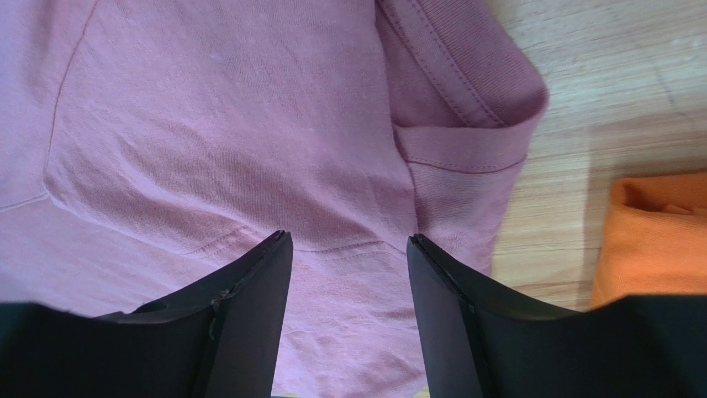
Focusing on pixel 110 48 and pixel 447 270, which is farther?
pixel 110 48

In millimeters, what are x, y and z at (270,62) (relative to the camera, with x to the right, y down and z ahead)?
(-31, -55, 143)

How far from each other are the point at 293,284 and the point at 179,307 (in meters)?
0.155

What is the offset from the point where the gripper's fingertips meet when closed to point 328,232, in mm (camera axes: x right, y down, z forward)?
(-10, 1, 38)

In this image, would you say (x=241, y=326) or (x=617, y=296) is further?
(x=617, y=296)

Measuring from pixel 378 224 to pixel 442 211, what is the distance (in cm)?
3.2

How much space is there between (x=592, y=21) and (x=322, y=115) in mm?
100

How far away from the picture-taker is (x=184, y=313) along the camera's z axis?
0.221ft

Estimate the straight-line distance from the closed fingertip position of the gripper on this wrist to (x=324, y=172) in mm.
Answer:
36

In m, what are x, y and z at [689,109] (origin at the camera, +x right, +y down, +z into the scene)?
(0.120, -0.031, 0.125)

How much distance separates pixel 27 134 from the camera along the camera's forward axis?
20.4cm

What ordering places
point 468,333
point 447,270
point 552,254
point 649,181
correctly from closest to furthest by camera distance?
1. point 468,333
2. point 447,270
3. point 649,181
4. point 552,254

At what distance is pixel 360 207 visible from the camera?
6.75 inches

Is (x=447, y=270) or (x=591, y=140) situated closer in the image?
(x=447, y=270)

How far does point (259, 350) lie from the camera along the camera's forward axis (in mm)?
101

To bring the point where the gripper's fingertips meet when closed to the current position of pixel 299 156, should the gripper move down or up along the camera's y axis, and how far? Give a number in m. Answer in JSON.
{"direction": "up", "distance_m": 0.037}

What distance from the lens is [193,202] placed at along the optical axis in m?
0.195

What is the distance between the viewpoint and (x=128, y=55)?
15.7cm

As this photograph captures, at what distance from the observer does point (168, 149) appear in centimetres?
18.3

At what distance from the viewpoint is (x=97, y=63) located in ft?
0.535

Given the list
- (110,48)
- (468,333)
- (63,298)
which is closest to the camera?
(468,333)

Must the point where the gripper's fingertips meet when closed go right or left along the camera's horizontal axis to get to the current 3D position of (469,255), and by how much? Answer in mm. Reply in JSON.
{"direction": "right", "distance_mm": 61}

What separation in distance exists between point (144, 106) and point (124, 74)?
1.6 centimetres

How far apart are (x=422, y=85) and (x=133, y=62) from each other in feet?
0.420

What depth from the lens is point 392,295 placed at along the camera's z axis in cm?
21.0

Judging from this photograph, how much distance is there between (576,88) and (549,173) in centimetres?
3.7

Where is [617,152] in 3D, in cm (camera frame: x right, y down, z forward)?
(10.6, -1.8, 14.0)
